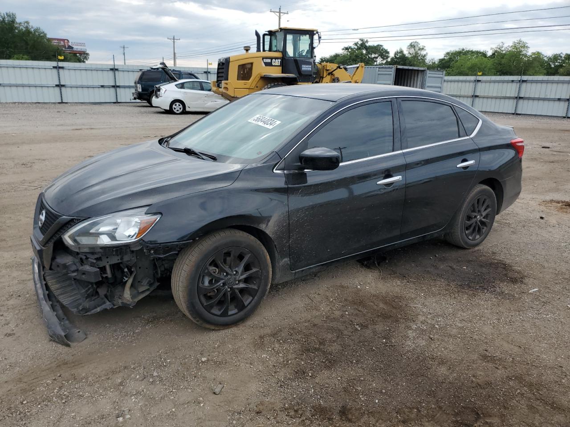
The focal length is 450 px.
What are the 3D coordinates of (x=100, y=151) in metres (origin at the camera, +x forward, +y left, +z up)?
(9.38, 3.86, 1.30)

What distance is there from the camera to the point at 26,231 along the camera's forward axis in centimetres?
487

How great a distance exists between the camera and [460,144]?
14.3 ft

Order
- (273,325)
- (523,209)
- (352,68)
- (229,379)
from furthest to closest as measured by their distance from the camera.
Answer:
(352,68) > (523,209) > (273,325) > (229,379)

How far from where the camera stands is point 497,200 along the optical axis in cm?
492

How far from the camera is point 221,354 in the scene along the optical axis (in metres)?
2.98

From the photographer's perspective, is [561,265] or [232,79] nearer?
[561,265]

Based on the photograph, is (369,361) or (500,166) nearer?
(369,361)

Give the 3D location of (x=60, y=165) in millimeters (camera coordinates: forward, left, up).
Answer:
(7969, 3999, 862)

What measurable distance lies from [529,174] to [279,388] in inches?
315

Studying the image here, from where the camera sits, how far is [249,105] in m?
4.21

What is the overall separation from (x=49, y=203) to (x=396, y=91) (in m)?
3.01

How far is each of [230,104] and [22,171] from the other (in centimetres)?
490

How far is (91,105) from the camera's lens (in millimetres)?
24812

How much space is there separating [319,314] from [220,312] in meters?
0.82

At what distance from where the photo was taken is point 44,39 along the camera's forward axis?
2783 inches

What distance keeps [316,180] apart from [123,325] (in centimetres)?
178

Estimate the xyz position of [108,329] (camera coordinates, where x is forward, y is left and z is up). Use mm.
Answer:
(3193, 1259, -832)

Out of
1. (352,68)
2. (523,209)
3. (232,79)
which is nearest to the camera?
(523,209)

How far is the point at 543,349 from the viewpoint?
315cm

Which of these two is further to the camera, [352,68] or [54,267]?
[352,68]

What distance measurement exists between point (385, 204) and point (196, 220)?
1696 millimetres

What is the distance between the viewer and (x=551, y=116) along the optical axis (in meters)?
25.1
